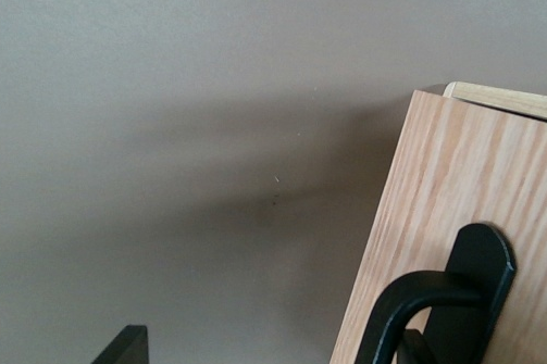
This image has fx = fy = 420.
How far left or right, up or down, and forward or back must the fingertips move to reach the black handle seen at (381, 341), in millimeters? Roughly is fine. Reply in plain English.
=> To get to the black handle seen at (381, 341): 42 millimeters right, 7 millimeters down and 10 millimeters back.
